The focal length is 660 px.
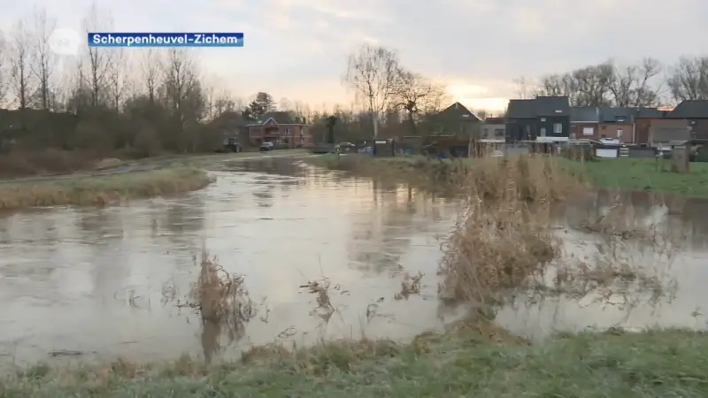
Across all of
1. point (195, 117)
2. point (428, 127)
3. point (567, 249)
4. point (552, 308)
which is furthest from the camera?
point (195, 117)

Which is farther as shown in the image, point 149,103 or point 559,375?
point 149,103

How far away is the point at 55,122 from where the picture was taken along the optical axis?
46.5m

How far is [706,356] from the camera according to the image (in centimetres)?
475

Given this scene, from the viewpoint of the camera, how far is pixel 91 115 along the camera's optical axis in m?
50.7

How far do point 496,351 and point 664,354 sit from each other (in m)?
1.23

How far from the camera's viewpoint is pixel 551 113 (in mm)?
72000

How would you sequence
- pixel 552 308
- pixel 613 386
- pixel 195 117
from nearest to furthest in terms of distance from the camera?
1. pixel 613 386
2. pixel 552 308
3. pixel 195 117

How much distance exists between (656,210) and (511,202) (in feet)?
29.5

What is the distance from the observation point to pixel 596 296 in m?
8.56

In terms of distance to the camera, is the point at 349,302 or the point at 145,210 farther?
the point at 145,210

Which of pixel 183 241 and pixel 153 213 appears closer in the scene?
pixel 183 241

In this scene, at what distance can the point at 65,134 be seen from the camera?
153ft

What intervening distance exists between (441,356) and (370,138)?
203 ft

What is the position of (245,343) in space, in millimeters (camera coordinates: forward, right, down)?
(6906, -1128, 1506)

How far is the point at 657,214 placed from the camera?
17.2 m

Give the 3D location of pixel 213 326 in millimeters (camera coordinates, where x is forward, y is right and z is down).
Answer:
(7492, -1584, 1444)

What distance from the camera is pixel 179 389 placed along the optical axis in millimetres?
4355

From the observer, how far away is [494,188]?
12.2 metres

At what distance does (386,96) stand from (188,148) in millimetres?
20139

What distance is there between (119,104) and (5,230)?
147ft

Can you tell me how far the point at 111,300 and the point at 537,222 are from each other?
6762mm

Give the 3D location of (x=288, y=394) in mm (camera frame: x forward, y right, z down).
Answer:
(4316, -423, 1275)
